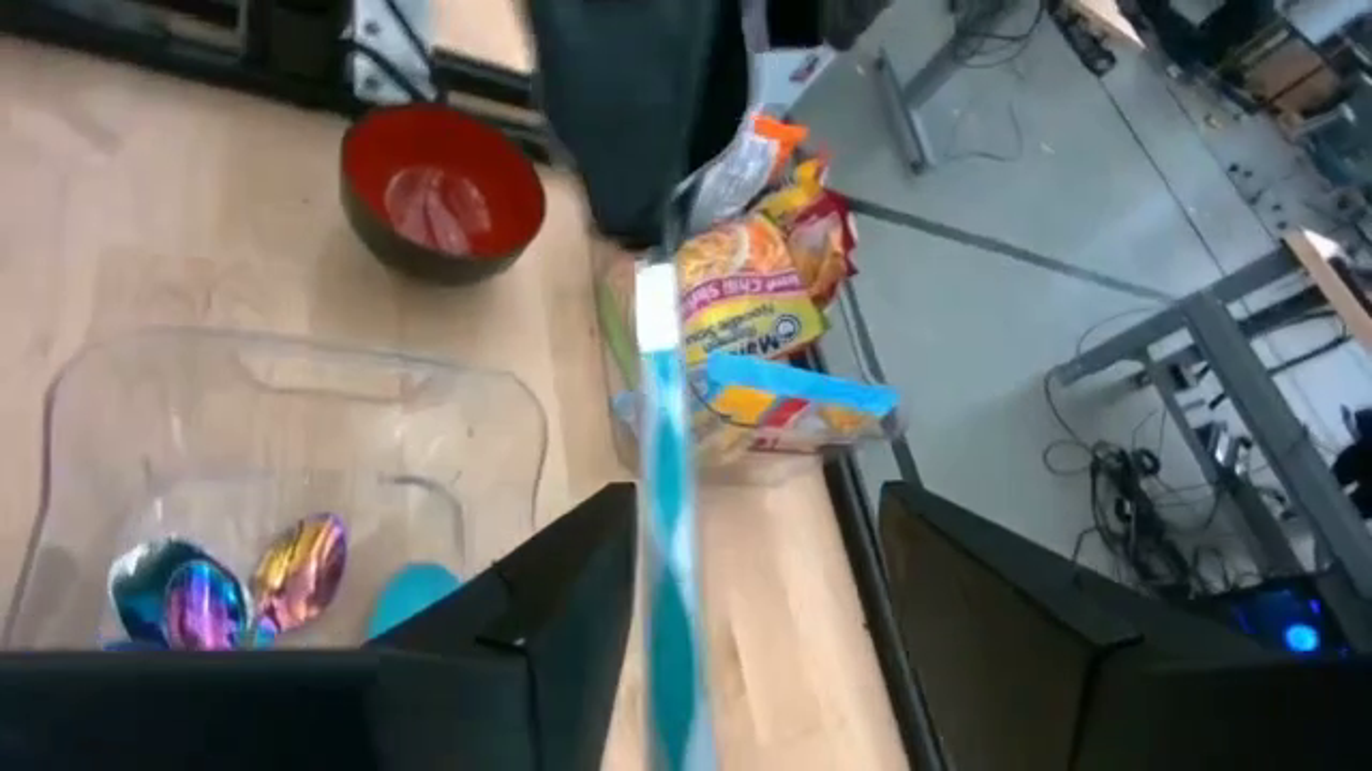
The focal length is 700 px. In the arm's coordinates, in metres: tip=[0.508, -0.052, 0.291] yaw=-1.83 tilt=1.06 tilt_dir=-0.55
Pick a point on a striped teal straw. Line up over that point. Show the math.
Striped teal straw: pixel (667, 463)
Spot straight below the gripper: (419, 756)
Gap right in the picture: about -0.021 m (measured in the arm's xy plane; from this camera angle, the point appears right of the landing spot)
Gap up in the picture: about -0.003 m
Picture right, in the arm's axes = (cos(yaw), sin(yaw)) = (cos(-1.83), sin(-1.83)) = (-0.256, -0.967)
Picture up, in the arm's axes = (-sin(yaw), cos(yaw)) = (0.967, -0.256)
Move = gap right * picture right + gap up * picture up = -0.021 * (-0.256, -0.967) + (-0.003) * (0.967, -0.256) = (0.002, 0.021) m
Goal = tip + move = (0.508, -0.052) + (0.002, 0.021) = (0.510, -0.031) m
Length of the move = sqrt(0.002^2 + 0.021^2) = 0.021 m
Lined up already (within 0.02 m)? 0.021 >= 0.02, so no
